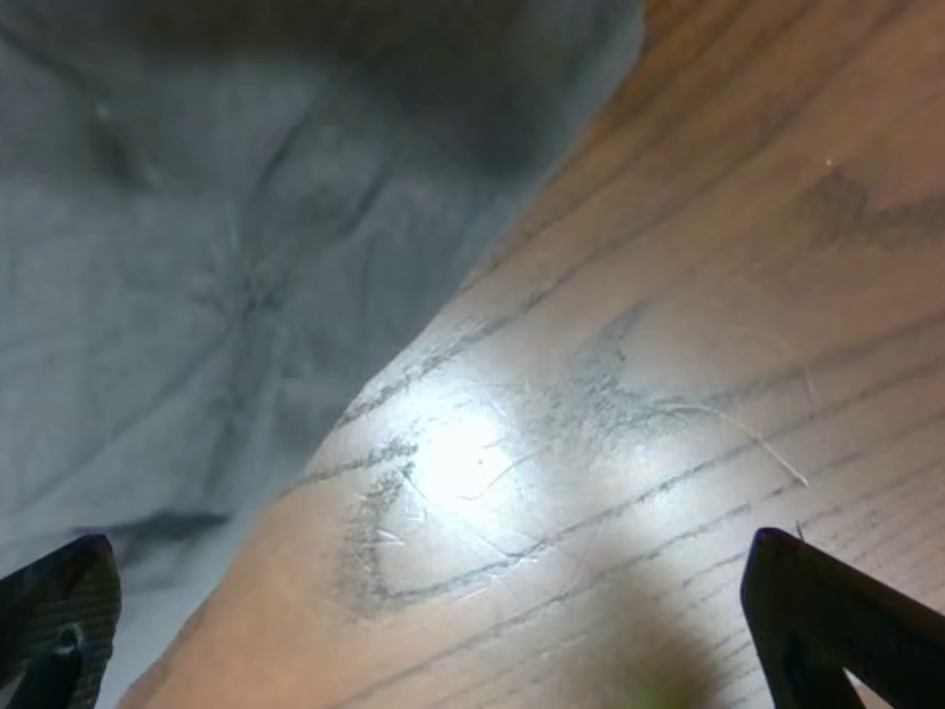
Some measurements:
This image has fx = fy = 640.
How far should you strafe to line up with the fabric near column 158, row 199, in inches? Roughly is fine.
3 in left
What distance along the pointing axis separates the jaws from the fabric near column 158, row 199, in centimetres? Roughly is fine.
9 cm
